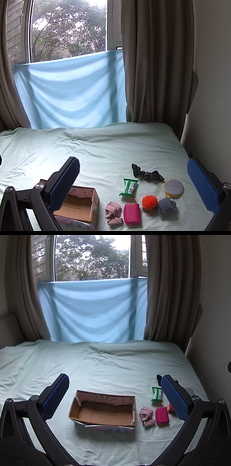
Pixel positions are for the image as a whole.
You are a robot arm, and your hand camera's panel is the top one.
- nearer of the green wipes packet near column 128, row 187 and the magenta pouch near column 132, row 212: The magenta pouch
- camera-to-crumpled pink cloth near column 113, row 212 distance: 41 centimeters
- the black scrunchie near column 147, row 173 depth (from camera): 57 centimeters
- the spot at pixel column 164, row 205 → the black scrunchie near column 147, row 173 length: 20 centimeters
